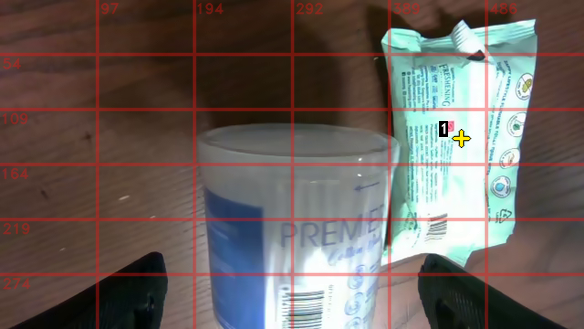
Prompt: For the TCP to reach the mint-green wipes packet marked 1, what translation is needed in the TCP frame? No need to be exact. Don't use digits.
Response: Eight centimetres to the right, then two centimetres up, then six centimetres forward.

